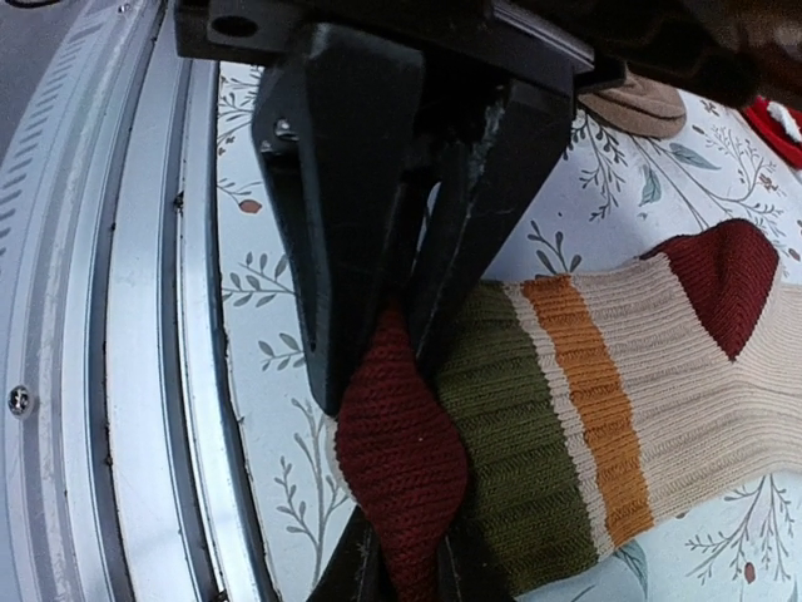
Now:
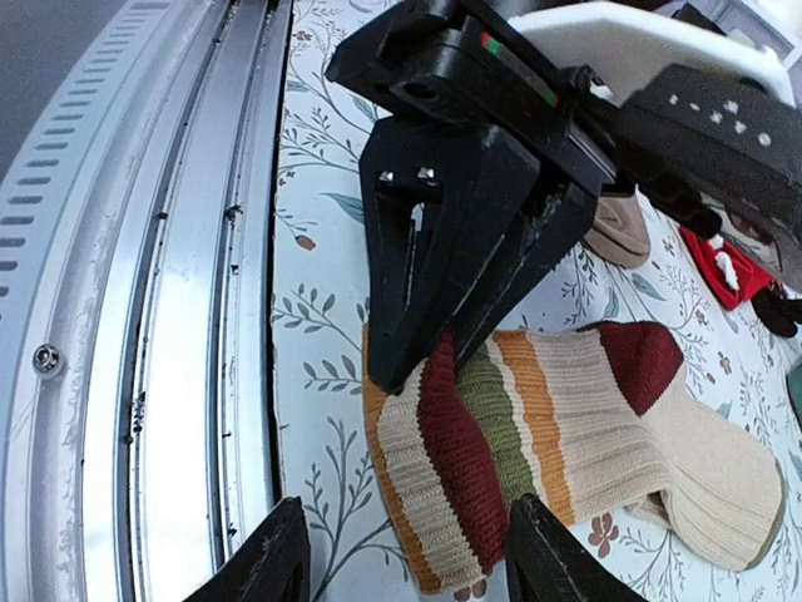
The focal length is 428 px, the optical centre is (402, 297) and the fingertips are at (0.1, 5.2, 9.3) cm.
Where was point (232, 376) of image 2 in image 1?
[190, 374]
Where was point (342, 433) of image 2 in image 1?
[311, 415]
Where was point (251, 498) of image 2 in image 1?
[219, 506]
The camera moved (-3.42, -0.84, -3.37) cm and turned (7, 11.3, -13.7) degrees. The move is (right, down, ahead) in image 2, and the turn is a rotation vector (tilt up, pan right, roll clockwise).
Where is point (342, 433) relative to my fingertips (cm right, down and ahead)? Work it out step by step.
Match in image 1: (311, 415)
Lens distortion: small
Corrected for the turn = (311, 415) rotated by (-7, -11.3, 13.7) degrees = (176, 445)
Parallax in x = 176 - 342 = -166 px
Pixels from centre = 176 - 402 = -226 px
Depth = (focal length * move right - pixels from centre * move ahead) / parallax = (428 * (-3.42) - (-226) * (-3.37)) / (-166) = (-1463.76 - 761.62) / (-166) = -2225.38 / (-166) = 13.4 cm
Right of the camera: about -2.0 cm
Down from the camera: about 4.4 cm
From the fingertips = (right, down, depth) - fingertips = (-2.0, 4.4, 13.4) - (0.1, 5.2, 9.3) = (-2.1, -0.8, 4.1) cm
Between the fingers? no
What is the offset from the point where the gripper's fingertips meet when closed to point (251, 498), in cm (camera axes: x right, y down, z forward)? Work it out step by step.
Match in image 1: (219, 506)
Lens distortion: too large to triangulate
Depth: about 11.2 cm
Right of the camera: about -4.5 cm
Down from the camera: about 5.9 cm
From the fingertips = (right, down, depth) - fingertips = (-4.5, 5.9, 11.2) - (0.1, 5.2, 9.3) = (-4.6, 0.7, 1.9) cm
Between the fingers? maybe
